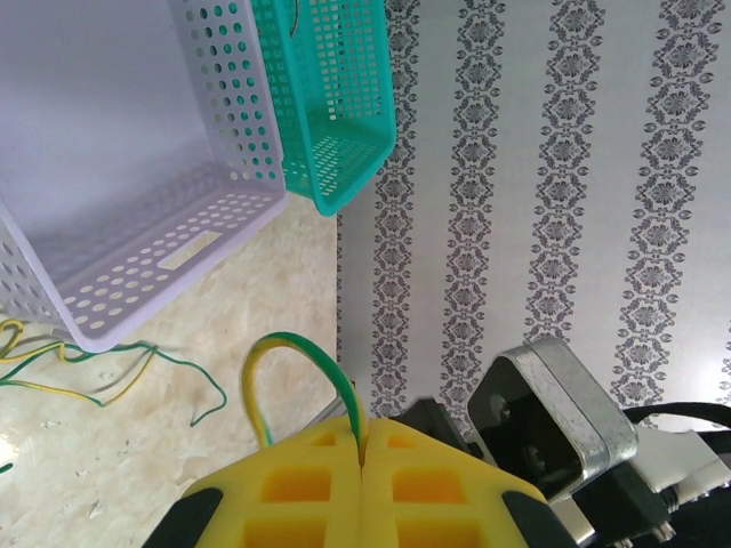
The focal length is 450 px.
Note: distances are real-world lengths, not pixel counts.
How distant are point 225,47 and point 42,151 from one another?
0.18 metres

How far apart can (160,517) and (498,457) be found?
412mm

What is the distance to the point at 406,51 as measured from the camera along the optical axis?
73.3 cm

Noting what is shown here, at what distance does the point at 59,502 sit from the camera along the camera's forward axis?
347 millimetres

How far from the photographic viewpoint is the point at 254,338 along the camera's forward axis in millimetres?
562

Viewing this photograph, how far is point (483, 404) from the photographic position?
16.7 centimetres

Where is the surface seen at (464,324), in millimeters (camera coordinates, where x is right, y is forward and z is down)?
(183, 773, 81)

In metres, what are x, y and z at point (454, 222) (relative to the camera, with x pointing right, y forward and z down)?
(0.160, 0.750, -0.093)

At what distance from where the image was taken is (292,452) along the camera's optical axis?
0.07m

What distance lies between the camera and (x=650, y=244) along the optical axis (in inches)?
25.24

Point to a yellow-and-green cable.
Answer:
(273, 340)

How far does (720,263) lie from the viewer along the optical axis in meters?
0.61

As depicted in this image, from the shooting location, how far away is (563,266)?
693 mm

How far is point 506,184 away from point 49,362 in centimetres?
63.3

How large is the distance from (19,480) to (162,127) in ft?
0.98

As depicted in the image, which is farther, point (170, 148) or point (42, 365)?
point (170, 148)

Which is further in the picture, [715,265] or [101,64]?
[715,265]
